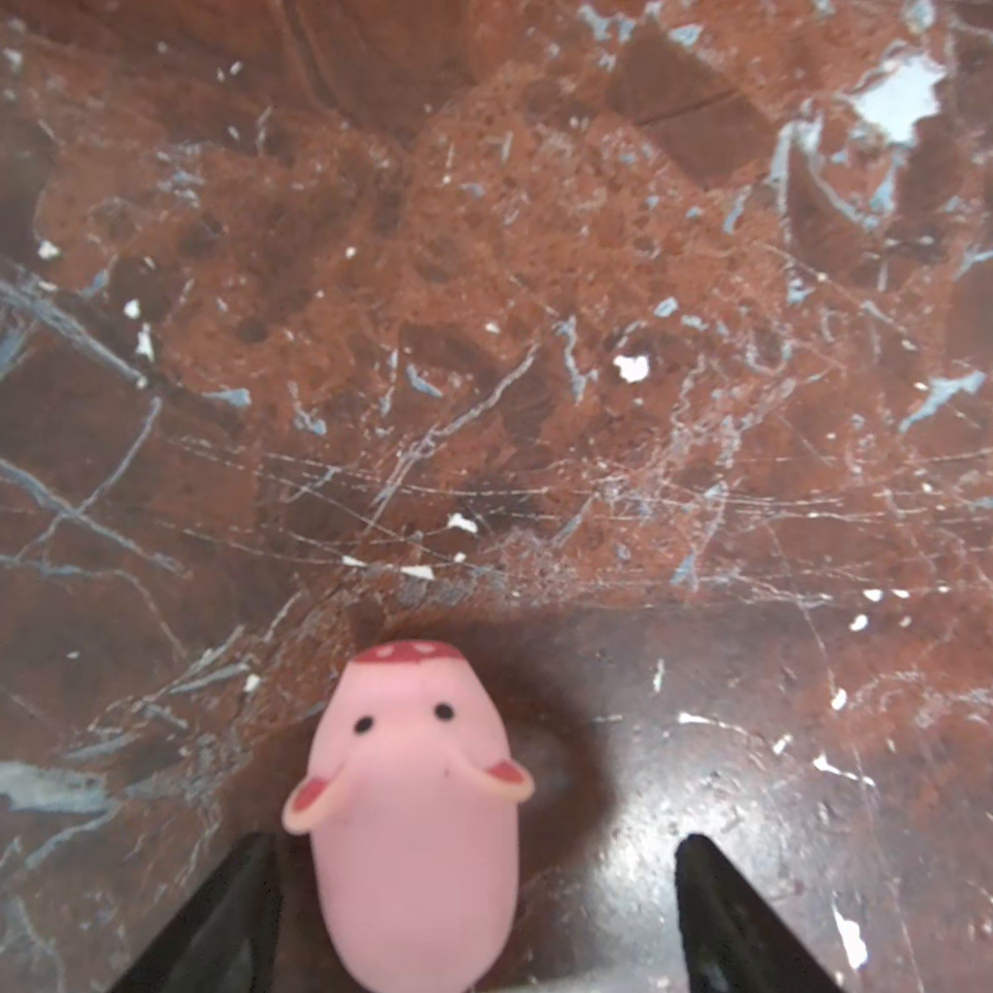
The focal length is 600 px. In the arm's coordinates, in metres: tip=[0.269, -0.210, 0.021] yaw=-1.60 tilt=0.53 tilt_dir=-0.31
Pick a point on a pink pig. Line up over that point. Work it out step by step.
Pink pig: pixel (411, 823)
Spot straight below the gripper: (484, 868)
Error right in the image ≈ -0.012 m
Error up in the image ≈ 0.013 m
Image right, in the arm's axes = (cos(yaw), sin(yaw)) = (cos(-1.60), sin(-1.60)) = (-0.029, -1.000)
Image up, in the arm's axes = (-sin(yaw), cos(yaw)) = (1.000, -0.029)
Move = error right × image right + error up × image up = -0.012 × (-0.029, -1.000) + 0.013 × (1.000, -0.029) = (0.013, 0.012) m
Goal = tip + move = (0.269, -0.210) + (0.013, 0.012) = (0.282, -0.198) m
Distance to move = √(0.013² + 0.012²) = 0.018 m
Lined up before the move (within 0.02 m)? 0.018 < 0.02, so yes
